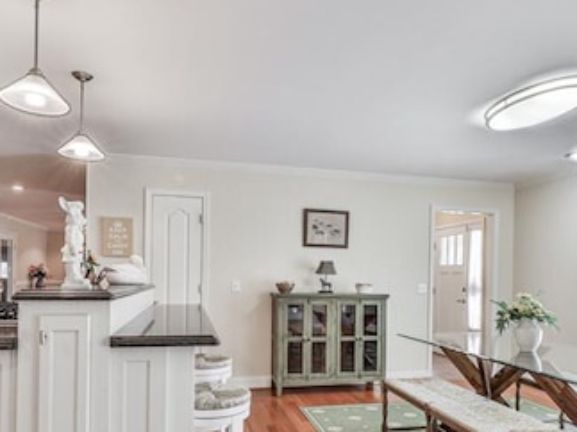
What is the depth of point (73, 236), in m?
1.775
